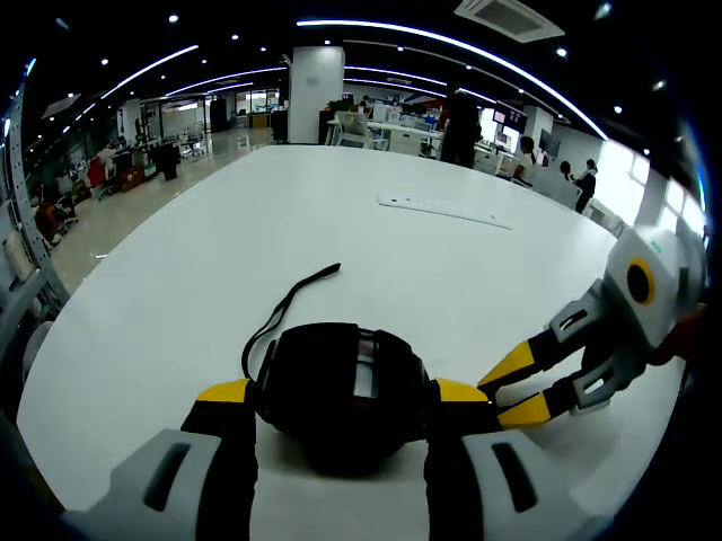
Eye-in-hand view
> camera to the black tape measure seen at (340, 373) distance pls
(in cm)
8.1
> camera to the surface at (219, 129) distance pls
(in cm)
458.7
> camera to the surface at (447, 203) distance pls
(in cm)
46.8
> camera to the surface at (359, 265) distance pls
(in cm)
26.9
